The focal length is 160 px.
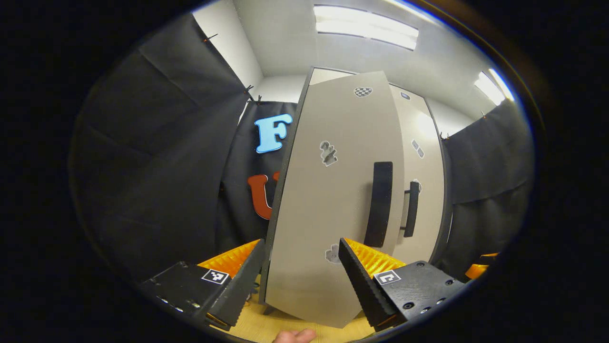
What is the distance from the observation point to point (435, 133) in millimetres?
398

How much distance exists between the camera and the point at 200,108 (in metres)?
0.621

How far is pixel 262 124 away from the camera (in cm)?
113.2

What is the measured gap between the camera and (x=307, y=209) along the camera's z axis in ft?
1.070

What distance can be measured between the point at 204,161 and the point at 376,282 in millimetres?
949

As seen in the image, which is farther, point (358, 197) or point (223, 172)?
point (223, 172)

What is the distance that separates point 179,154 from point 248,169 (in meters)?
0.529

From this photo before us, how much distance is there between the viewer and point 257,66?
166.3 centimetres

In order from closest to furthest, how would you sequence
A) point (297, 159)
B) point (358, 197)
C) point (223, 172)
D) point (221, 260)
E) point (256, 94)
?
1. point (221, 260)
2. point (358, 197)
3. point (297, 159)
4. point (223, 172)
5. point (256, 94)

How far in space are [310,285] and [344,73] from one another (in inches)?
31.93

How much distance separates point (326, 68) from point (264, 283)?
88.0 centimetres

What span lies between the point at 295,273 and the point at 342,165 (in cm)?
30.4

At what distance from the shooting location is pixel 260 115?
3.914ft

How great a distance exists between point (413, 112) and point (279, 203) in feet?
1.860

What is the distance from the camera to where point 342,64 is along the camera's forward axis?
1576 millimetres

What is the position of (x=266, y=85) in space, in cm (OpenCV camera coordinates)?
(-62.0, -151.4, 187.7)

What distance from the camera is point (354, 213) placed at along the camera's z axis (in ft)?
0.926

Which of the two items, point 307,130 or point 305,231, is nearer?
point 305,231

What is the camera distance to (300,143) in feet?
1.257

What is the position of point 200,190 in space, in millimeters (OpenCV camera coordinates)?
(-608, 102, 711)

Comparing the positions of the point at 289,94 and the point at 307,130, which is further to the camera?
the point at 289,94

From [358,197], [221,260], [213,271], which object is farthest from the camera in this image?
[358,197]

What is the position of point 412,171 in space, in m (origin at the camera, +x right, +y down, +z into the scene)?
(0.297, -0.009, 0.365)
